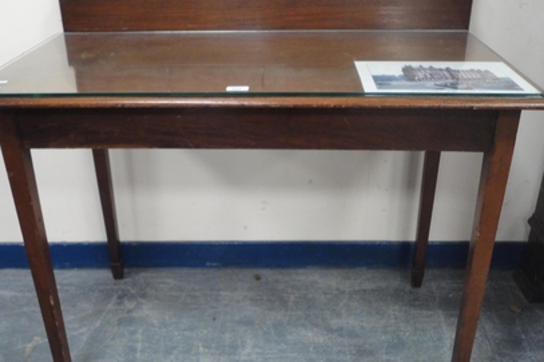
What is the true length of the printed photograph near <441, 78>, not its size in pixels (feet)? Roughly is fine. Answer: Approx. 1ft.
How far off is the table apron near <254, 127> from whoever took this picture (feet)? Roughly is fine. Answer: Approx. 5ft.
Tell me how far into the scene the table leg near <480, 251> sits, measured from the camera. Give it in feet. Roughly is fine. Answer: Approx. 5ft.
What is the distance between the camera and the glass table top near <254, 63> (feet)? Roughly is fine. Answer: Approx. 5ft.
